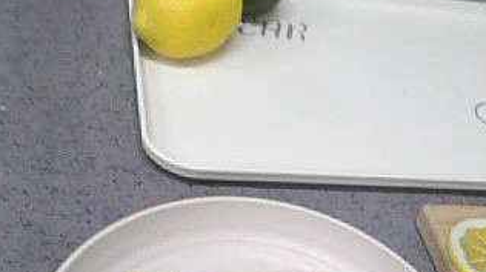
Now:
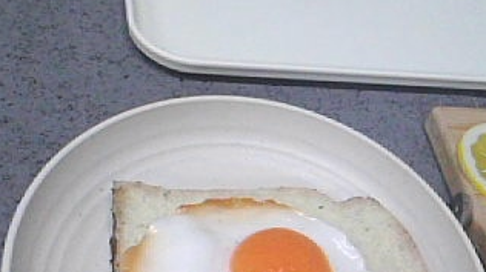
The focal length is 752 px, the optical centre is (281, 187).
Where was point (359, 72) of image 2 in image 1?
[352, 175]
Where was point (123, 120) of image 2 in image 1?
[136, 220]
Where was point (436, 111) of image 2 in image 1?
[426, 209]
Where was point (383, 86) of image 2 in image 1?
[376, 188]
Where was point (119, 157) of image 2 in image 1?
[131, 254]
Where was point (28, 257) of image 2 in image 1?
out of view
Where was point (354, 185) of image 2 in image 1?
out of view
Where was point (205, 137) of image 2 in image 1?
[211, 235]
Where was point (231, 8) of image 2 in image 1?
[234, 122]
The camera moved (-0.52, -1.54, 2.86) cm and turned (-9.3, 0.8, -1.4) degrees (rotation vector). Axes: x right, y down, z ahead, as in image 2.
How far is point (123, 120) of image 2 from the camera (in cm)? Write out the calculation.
Same point in image 1: (136, 220)
Lens distortion: small
Corrected for the turn = (136, 220) rotated by (9.3, -0.8, 1.4) degrees = (125, 94)
Shift in y = 94 - 120 = -26 px
Pixels from centre = 94 - 187 = -93 px
Depth = (focal length * move down - pixels from centre * move ahead) / shift = (752 * (-1.54) - (-93) * 2.86) / (-26) = (-1158.08 - (-265.98)) / (-26) = -892.1 / (-26) = 34.3 cm
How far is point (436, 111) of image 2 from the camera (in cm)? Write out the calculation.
Same point in image 1: (426, 209)
Lens distortion: small
Corrected for the turn = (426, 209) rotated by (9.3, -0.8, 1.4) degrees = (417, 90)
Shift in y = 90 - 111 = -21 px
Pixels from centre = 90 - 187 = -97 px
Depth = (focal length * move down - pixels from centre * move ahead) / shift = (752 * (-1.54) - (-97) * 2.86) / (-21) = (-1158.08 - (-277.42)) / (-21) = -880.66 / (-21) = 41.9 cm
